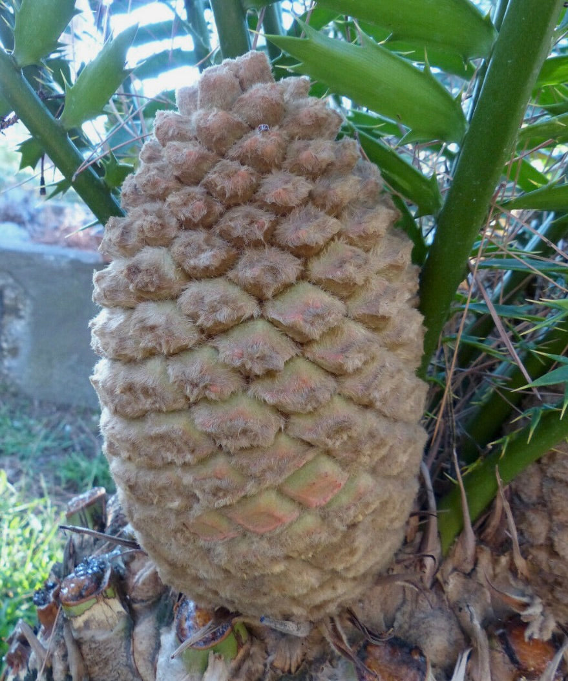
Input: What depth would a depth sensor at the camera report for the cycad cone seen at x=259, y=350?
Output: roughly 51.0 centimetres
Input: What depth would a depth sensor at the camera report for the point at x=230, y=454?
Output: roughly 52.3 centimetres
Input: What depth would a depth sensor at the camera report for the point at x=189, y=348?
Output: roughly 52.4 centimetres
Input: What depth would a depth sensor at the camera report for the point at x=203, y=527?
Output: roughly 54.2 centimetres
